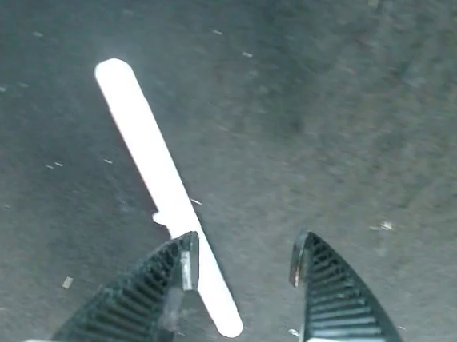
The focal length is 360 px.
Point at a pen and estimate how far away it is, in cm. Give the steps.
Pixel: (158, 172)
Edges: (155, 205), (186, 191)
Size in the image = sqrt((186 - 155)^2 + (205 - 191)^2) = 34 px
Physical size ≈ 1.6 cm
Distance = focal length * physical size / size in the image = 360 * 1.6 / 34 = 16.9 cm
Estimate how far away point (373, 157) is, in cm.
15.9
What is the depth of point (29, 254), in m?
0.189
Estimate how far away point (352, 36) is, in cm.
13.9
